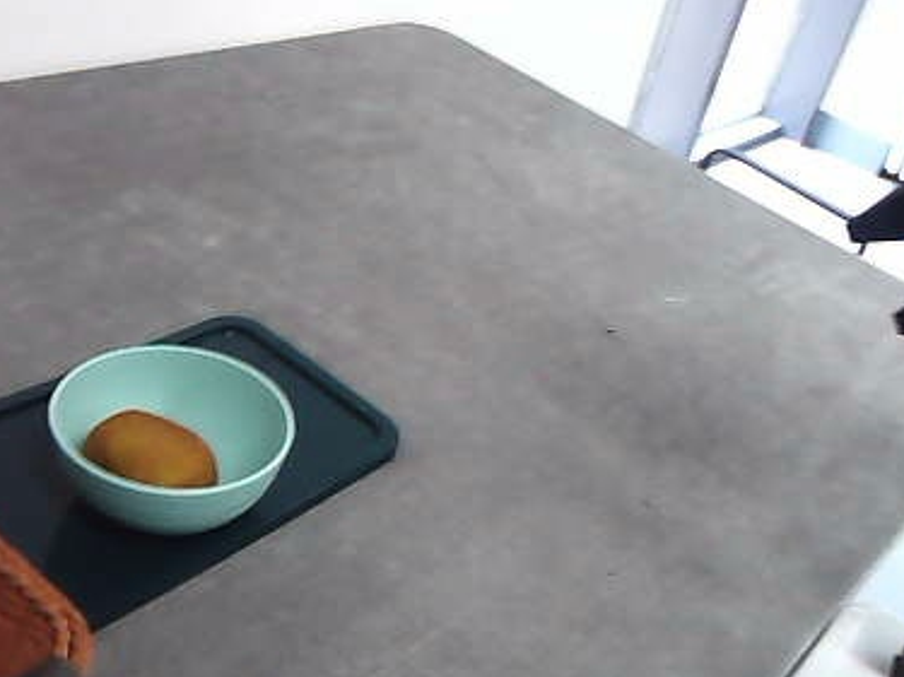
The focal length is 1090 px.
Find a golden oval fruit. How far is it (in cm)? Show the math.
Position in the image: (153, 451)
Edge pixels: (88, 433), (215, 465)
Apparent size = sqrt((215 - 88)^2 + (465 - 433)^2) = 131 px
True size: about 6.5 cm
Depth = focal length * true size / apparent size = 1090 * 6.5 / 131 = 54.1 cm
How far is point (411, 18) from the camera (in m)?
1.283
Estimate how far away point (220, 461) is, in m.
0.610
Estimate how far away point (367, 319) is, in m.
0.783
